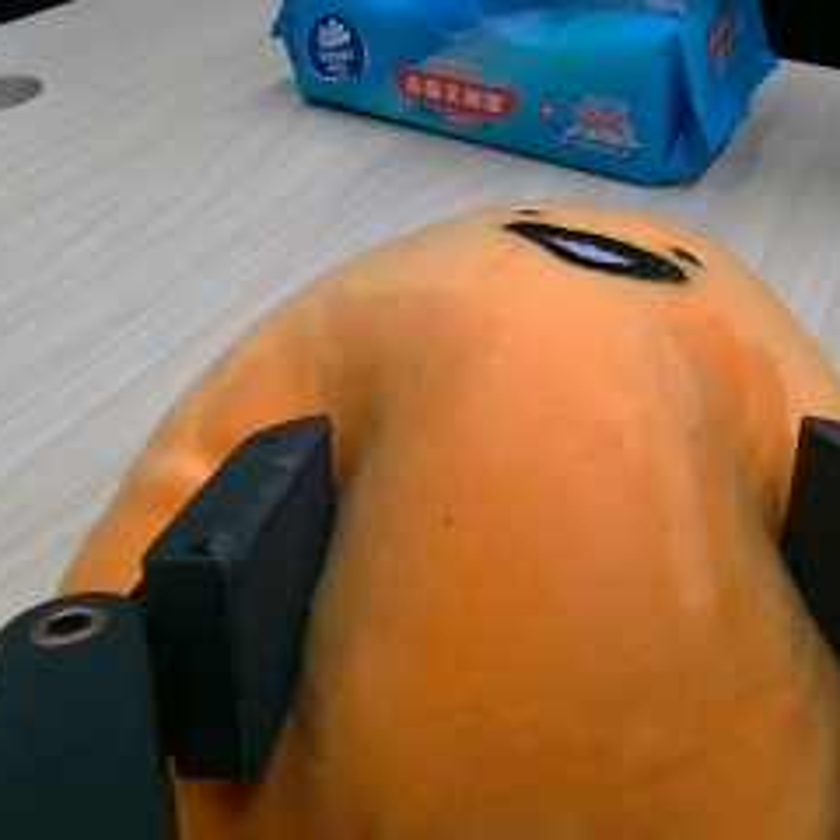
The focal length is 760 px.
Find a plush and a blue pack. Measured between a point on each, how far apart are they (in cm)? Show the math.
Plush: pixel (575, 680), depth ≈ 7.8 cm
Blue pack: pixel (603, 85), depth ≈ 29.9 cm
Offset across the image ≈ 16.2 cm
Depth offset = 29.9 − 7.8 = 22.1 cm
Distance = √(offset across the image² + depth offset²) = √(16.2² + 22.1²) = 27.4 cm
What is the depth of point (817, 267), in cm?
28.2
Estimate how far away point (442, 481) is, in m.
0.085
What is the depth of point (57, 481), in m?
0.203
